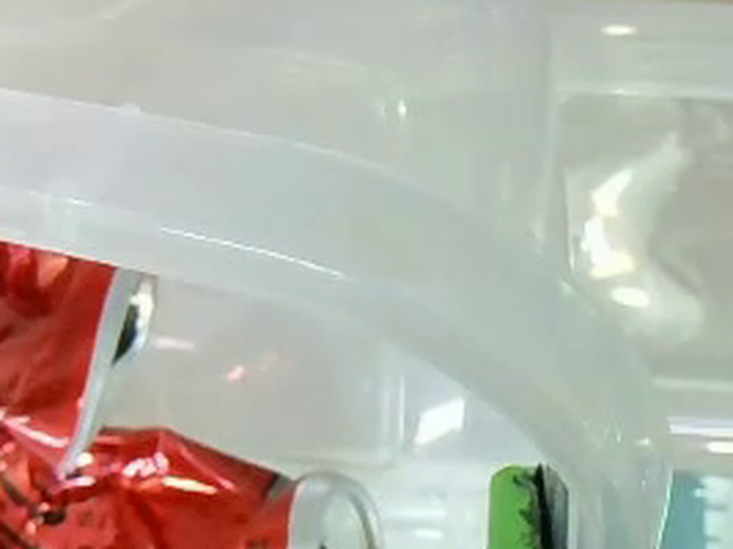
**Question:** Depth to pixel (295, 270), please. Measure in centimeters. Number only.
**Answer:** 10.4

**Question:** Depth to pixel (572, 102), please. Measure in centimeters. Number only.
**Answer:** 29.5

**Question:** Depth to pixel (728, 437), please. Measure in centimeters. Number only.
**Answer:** 36.0

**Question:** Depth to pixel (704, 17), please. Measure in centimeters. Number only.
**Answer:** 27.1

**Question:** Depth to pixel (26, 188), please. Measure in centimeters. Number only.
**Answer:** 11.0

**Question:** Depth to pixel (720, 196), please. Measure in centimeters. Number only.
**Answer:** 30.4

